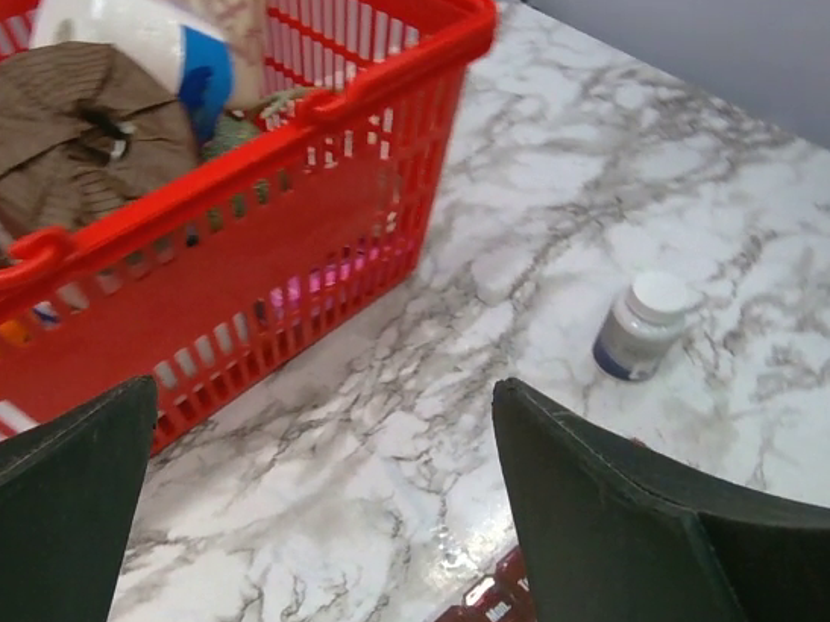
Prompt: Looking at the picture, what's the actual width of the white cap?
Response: approximately 0.039 metres

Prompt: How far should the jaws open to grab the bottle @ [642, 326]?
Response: approximately 0.048 metres

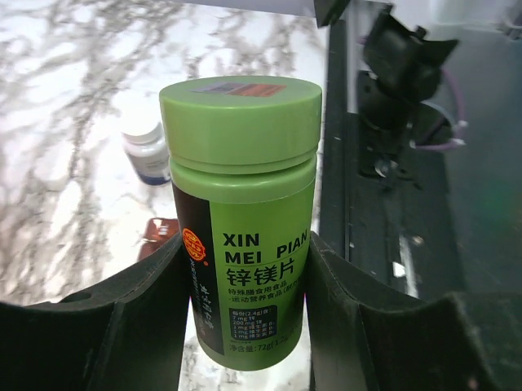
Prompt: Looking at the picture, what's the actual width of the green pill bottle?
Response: approximately 0.043 metres

